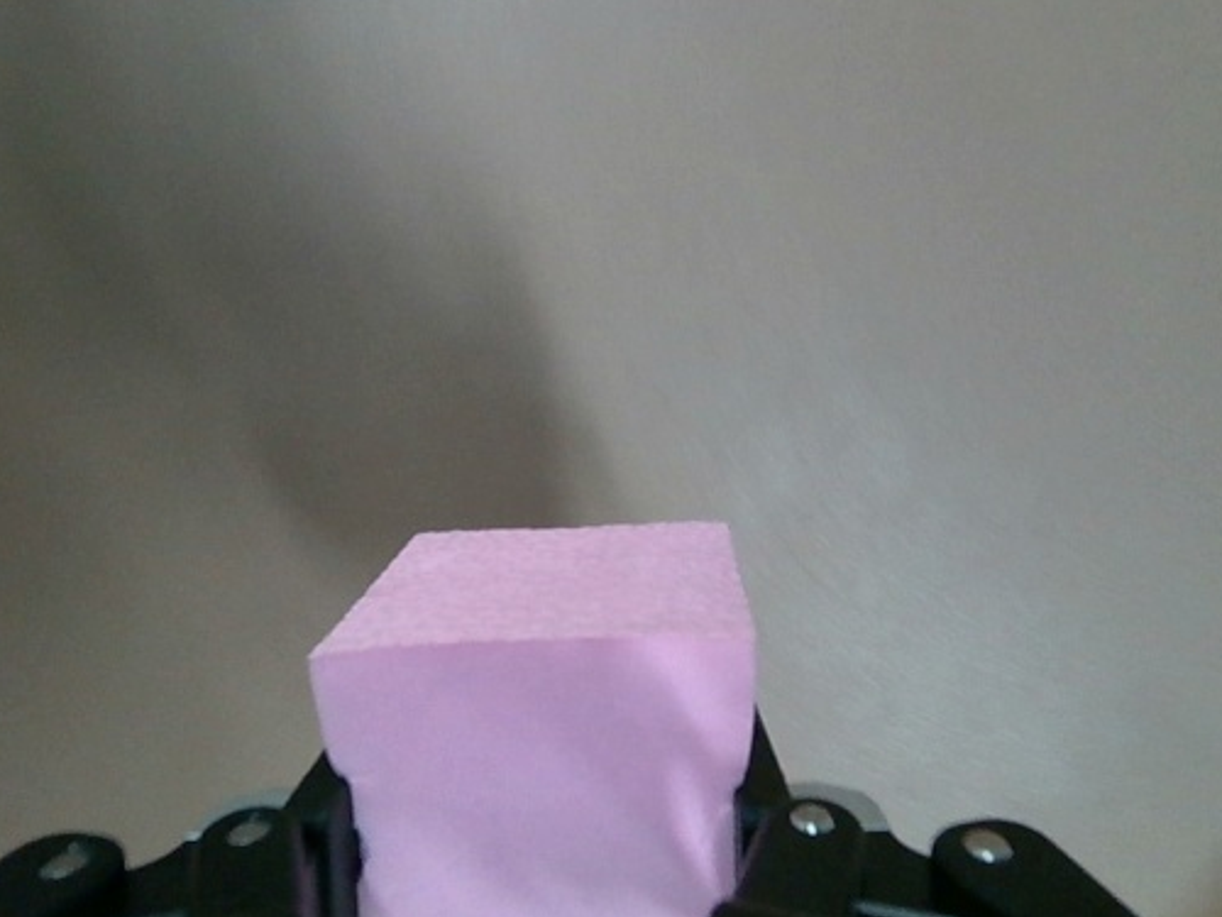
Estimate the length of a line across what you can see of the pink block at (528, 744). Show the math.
True size ≈ 5.5 cm
Endpoints: (326, 744), (749, 744)
Size in the image = 749 - 326 = 423 px
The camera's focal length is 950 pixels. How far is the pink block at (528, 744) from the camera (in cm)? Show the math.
Distance = focal length × true size / size in the image = 950 × 5.5 / 423 = 12.4 cm
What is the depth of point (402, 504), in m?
0.269
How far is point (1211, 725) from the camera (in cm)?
27.6
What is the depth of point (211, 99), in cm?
26.5
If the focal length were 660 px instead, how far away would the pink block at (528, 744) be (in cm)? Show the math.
Distance = focal length × true size / size in the image = 660 × 5.5 / 423 = 8.6 cm
